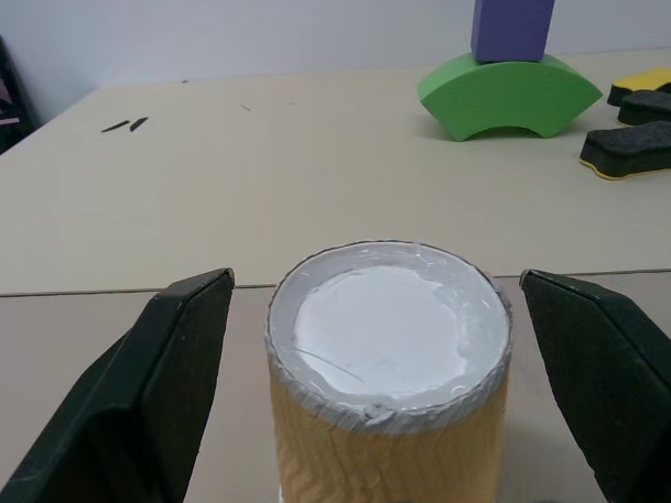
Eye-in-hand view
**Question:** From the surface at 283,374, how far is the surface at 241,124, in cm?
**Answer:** Around 37.5 centimeters.

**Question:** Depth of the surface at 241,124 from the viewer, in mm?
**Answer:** It's 418 millimeters away.

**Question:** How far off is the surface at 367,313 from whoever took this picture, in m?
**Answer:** The depth is 0.092 meters.

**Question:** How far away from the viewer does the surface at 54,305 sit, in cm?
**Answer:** The surface at 54,305 sits about 22.5 centimeters away.

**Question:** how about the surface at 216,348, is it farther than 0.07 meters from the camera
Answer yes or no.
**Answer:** Yes.

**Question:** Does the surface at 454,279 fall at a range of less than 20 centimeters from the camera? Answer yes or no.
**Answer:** Yes.

